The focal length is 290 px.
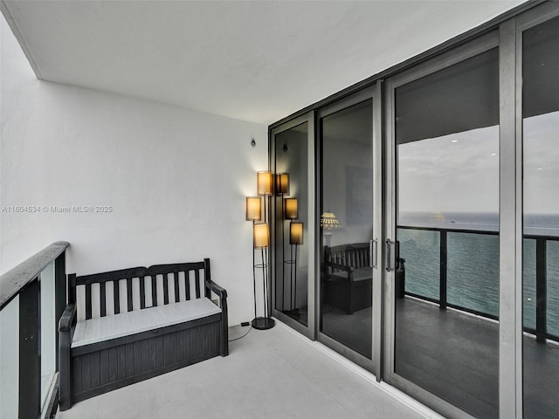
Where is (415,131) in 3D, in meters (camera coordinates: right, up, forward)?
(1.05, 0.60, 2.22)

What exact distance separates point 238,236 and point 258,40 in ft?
7.55

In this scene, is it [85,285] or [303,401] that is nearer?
[303,401]

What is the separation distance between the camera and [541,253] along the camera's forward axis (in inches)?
62.7

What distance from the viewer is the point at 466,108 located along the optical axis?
1.93 m

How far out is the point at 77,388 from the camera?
7.34 ft

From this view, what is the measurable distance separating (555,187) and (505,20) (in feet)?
3.30

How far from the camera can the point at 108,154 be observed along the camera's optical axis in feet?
9.34

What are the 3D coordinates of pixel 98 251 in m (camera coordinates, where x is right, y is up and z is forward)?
(-1.76, -0.41, 2.79)

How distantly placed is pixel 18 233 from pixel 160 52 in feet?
6.32

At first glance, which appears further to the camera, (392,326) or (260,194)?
(260,194)

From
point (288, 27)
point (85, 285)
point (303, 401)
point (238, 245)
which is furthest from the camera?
point (238, 245)

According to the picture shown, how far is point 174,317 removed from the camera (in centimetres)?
269

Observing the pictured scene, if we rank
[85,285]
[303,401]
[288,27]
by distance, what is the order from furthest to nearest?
[85,285]
[303,401]
[288,27]

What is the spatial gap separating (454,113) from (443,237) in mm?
871

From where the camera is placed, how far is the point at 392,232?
2.36 metres

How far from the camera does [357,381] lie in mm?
2459

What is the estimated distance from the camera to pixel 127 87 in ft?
8.91

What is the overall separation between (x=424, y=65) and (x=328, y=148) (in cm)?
113

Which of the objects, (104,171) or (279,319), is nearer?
(104,171)

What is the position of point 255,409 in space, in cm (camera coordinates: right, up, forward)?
(-18, -150, 215)

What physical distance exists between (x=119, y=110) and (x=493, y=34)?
10.3 ft

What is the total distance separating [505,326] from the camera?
5.59ft
